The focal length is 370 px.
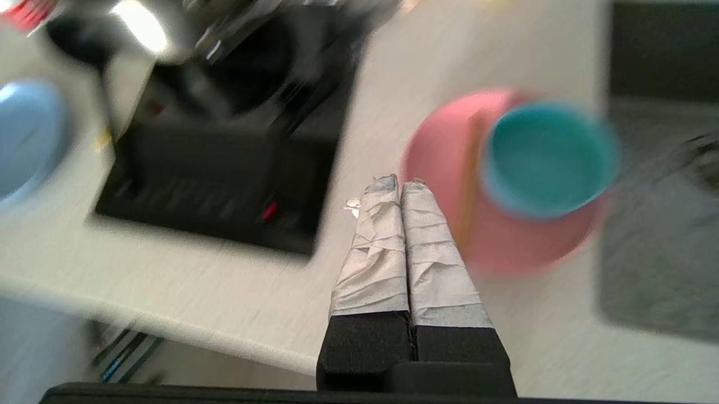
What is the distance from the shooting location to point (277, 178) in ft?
1.284

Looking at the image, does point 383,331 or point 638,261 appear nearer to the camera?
point 383,331

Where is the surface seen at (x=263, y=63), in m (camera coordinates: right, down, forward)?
(-0.118, -0.176, 0.446)

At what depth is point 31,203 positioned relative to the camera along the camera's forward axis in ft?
1.408

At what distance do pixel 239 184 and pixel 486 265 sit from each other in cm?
26.4

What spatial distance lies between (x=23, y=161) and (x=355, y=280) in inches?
22.06

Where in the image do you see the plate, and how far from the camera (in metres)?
(449,169), 0.366 metres

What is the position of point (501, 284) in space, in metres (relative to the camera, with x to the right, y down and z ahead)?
(0.132, 0.072, 0.342)

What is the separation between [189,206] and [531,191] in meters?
0.352

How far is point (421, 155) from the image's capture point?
369mm

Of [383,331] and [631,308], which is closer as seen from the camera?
[383,331]

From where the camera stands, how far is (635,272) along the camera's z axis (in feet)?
1.103

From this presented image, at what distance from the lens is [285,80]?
0.432m

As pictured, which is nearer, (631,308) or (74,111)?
(631,308)

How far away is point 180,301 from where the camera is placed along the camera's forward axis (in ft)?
1.220

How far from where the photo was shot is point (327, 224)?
1.212 feet

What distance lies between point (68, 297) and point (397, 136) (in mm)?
392

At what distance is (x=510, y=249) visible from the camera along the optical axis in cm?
33.9
